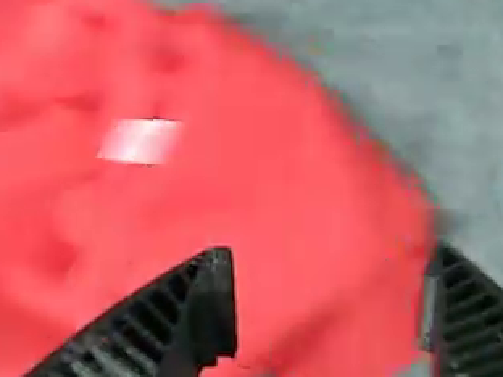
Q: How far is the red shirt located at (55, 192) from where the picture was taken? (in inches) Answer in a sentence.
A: The camera is separated from the red shirt located at (55, 192) by 10.4 in.
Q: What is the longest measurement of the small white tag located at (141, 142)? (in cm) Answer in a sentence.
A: In the real world, the longest dimension of the small white tag located at (141, 142) is about 2.5 cm.
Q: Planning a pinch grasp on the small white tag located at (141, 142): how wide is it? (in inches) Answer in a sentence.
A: The small white tag located at (141, 142) has a width of 0.6 in.
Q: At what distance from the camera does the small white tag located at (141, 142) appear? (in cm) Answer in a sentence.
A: The camera sees the small white tag located at (141, 142) at a depth of 26.4 cm.
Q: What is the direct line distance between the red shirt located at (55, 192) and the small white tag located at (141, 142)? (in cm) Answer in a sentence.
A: The straight-line distance between the red shirt located at (55, 192) and the small white tag located at (141, 142) is 3.5 cm.
